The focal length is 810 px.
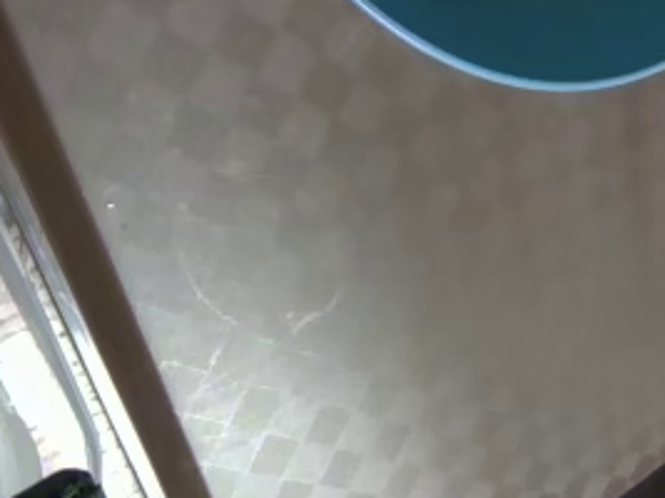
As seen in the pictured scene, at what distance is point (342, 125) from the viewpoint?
21.5 cm

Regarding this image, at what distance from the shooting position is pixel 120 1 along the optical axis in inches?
7.10

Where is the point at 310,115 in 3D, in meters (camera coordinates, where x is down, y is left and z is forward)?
(-0.034, 0.005, 0.210)

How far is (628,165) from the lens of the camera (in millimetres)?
270

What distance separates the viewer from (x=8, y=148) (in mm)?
180

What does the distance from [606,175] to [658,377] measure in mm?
100

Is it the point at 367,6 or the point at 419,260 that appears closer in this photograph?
the point at 367,6

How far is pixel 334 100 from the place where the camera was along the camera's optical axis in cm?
21.2

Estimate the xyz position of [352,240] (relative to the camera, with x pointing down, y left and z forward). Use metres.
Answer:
(-0.003, -0.006, 0.229)

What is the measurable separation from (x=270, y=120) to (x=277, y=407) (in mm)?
83

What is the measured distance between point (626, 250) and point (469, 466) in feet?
0.314

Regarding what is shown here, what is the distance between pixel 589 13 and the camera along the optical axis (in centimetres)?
20.0

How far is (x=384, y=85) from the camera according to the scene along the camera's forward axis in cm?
21.7

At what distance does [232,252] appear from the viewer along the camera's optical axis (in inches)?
8.40

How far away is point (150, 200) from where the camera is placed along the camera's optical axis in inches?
7.82

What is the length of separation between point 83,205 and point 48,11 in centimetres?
4.3

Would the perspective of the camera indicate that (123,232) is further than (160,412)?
No

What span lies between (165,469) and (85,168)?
0.281ft

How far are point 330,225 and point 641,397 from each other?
6.64 inches

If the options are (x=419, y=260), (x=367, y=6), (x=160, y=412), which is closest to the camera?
(x=367, y=6)

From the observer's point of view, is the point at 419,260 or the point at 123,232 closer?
the point at 123,232

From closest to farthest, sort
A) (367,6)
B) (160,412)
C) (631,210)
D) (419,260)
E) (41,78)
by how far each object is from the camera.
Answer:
(367,6) → (41,78) → (160,412) → (419,260) → (631,210)

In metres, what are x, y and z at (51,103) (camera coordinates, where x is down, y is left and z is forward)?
(-0.031, 0.059, 0.181)
